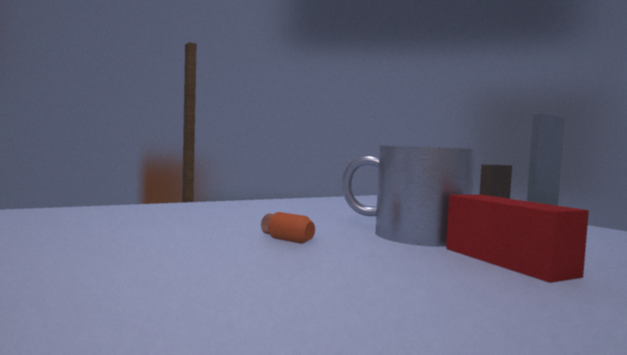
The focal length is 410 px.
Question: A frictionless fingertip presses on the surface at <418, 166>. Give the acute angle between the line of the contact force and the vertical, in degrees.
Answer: 90 deg

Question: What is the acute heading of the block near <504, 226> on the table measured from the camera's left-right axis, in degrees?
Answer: 65 deg

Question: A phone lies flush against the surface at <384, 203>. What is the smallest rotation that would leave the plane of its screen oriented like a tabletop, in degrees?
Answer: 90 deg

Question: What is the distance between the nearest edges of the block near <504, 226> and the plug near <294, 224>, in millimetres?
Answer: 113 millimeters

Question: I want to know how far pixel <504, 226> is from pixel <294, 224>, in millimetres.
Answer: 161 millimeters

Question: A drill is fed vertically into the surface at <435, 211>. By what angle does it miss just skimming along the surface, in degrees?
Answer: 0 deg

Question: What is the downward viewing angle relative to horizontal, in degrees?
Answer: 4 deg

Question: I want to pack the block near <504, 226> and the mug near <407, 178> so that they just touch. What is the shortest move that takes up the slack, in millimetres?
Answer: 7 millimeters

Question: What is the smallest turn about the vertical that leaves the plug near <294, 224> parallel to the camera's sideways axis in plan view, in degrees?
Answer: 34 deg

